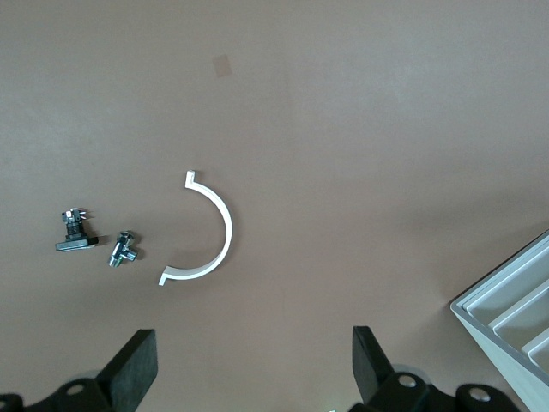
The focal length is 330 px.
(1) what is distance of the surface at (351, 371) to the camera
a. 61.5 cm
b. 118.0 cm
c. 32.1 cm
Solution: a. 61.5 cm
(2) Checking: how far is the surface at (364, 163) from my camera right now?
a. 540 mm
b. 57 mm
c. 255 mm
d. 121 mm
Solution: a. 540 mm
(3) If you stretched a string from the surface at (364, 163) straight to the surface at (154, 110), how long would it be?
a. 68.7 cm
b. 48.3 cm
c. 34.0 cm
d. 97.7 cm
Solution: c. 34.0 cm
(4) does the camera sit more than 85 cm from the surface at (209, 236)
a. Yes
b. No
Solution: b. No
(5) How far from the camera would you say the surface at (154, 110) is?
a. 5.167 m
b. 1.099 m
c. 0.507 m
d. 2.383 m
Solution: c. 0.507 m
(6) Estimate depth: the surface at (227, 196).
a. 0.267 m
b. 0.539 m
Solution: b. 0.539 m
